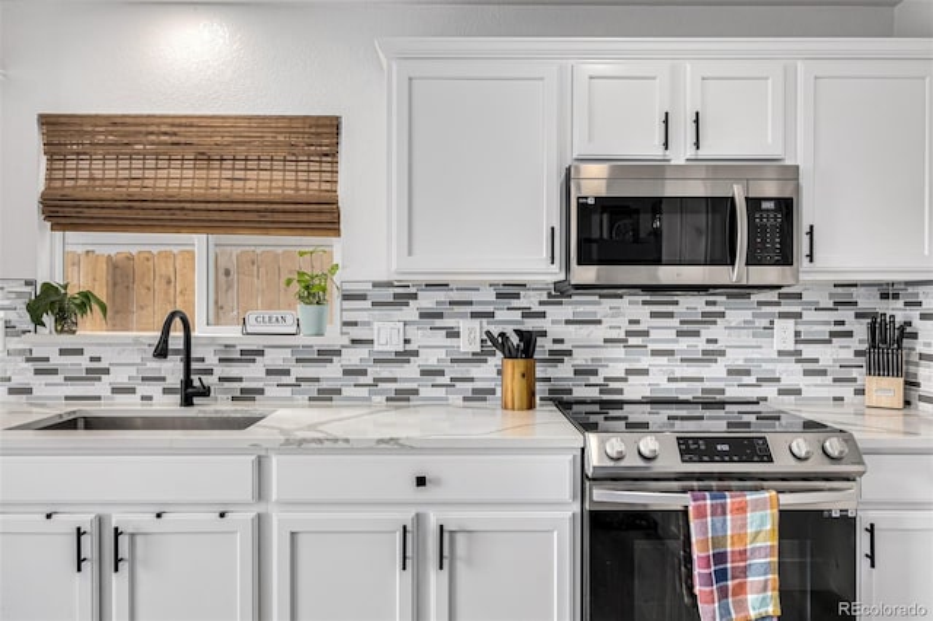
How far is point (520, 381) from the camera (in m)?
2.49
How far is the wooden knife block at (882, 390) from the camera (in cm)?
254.9
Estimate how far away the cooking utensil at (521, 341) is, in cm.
249.0
